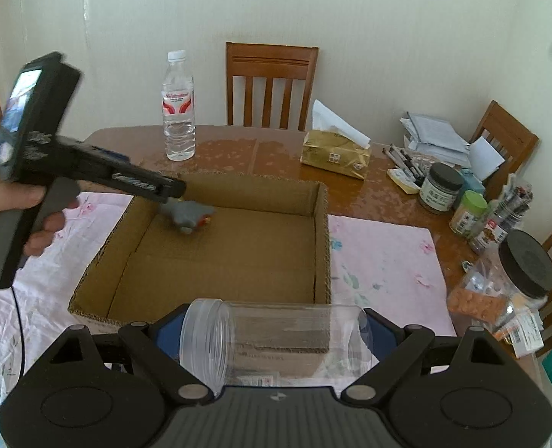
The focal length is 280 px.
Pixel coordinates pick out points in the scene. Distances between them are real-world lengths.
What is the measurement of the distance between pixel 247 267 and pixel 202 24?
115.9 cm

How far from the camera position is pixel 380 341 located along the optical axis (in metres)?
0.106

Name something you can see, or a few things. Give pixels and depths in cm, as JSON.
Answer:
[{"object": "pink cloth", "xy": [383, 264], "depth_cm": 38.5}]

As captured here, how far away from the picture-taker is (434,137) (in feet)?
3.353

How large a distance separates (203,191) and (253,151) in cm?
21.0

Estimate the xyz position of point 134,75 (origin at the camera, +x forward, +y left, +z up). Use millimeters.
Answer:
(1128, 684, 739)

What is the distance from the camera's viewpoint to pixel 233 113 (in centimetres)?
122.6

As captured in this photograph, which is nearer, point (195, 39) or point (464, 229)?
point (464, 229)

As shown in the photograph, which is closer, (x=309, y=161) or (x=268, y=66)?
(x=309, y=161)

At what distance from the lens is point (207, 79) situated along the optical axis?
1.164 metres

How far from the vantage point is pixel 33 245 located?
0.560 ft

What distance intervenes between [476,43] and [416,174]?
1.074m

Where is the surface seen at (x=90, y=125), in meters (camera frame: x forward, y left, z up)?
(1.292, 1.049, 0.582)

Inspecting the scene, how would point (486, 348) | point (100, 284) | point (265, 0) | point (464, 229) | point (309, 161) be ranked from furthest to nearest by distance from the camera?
point (265, 0) > point (309, 161) > point (464, 229) > point (100, 284) > point (486, 348)

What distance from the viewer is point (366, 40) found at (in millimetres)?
1005

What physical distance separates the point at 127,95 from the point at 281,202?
125.9cm

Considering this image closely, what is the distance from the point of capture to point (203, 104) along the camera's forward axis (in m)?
1.252

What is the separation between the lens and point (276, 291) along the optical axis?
12.82 inches
